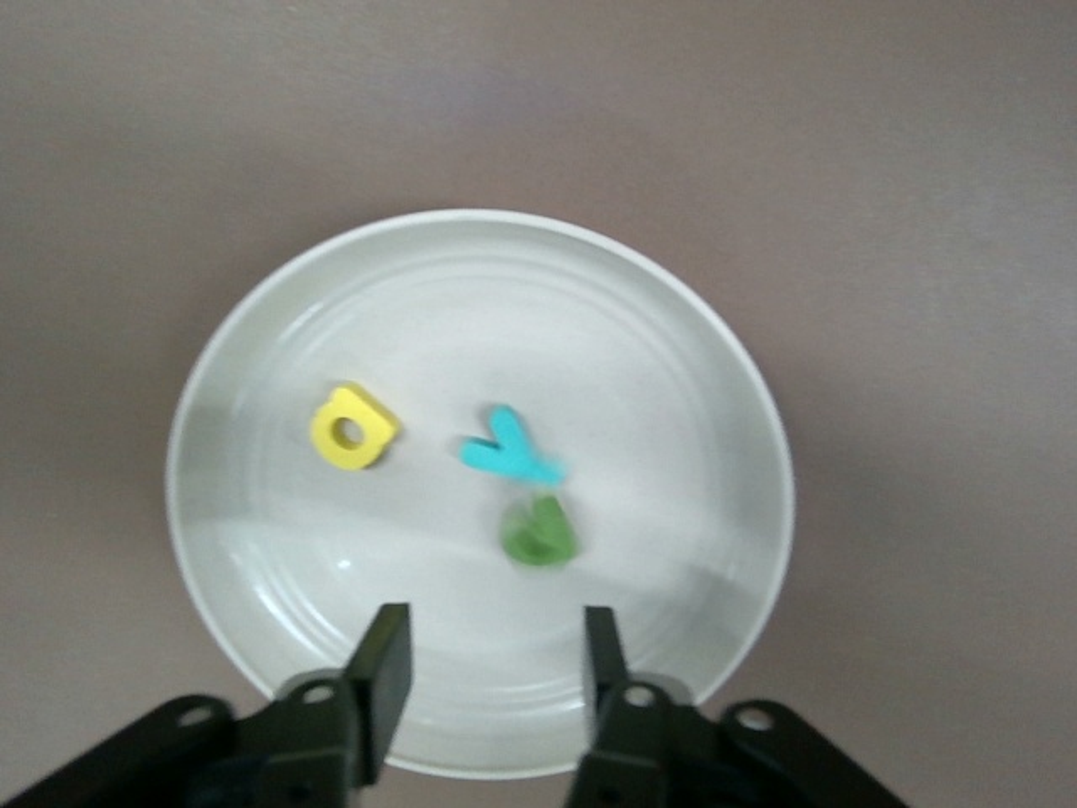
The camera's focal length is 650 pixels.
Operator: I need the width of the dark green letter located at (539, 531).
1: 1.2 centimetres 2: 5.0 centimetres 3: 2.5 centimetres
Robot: 3: 2.5 centimetres
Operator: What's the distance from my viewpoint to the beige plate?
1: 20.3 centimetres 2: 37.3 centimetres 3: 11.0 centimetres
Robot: 1: 20.3 centimetres
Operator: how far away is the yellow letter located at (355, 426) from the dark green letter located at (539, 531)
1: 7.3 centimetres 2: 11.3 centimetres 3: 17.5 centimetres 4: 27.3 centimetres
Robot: 1: 7.3 centimetres
